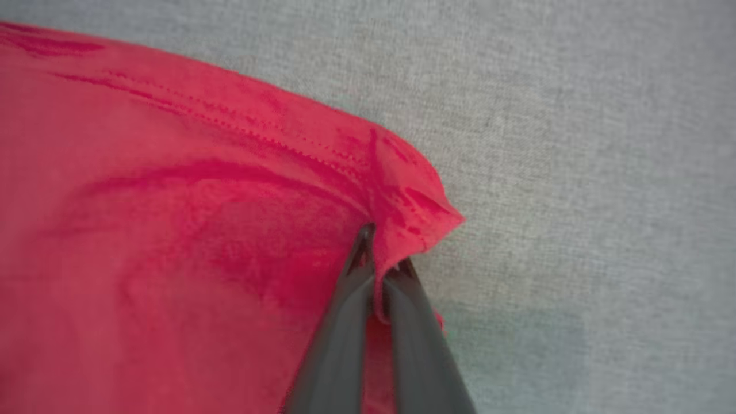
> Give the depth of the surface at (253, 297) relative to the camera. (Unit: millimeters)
Its depth is about 93 mm.
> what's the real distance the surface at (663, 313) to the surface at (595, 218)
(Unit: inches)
My estimate is 1.7 in.
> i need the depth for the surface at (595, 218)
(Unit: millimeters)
Close to 93 mm.
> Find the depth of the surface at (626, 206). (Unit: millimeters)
Depth: 93 mm.
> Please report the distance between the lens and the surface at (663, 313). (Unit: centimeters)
It's about 9.4 cm away.
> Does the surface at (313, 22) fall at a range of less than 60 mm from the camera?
No.
